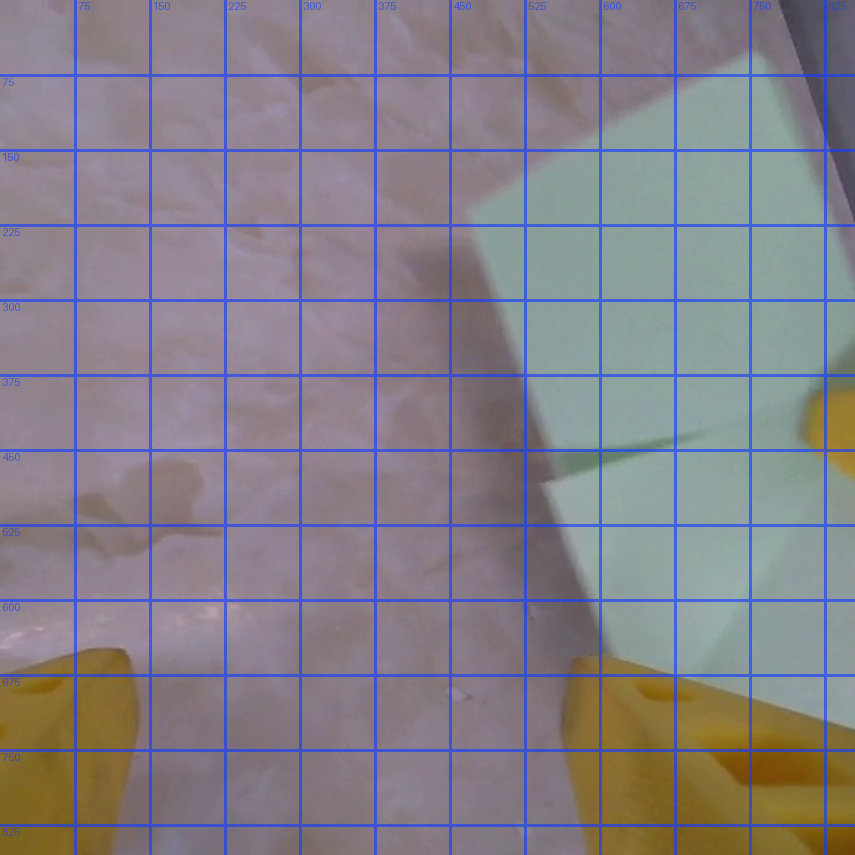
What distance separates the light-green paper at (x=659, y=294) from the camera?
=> 21.3 cm
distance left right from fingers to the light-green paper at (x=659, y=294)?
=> right 9.4 cm
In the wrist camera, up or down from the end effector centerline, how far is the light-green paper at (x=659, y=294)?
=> up 1.7 cm
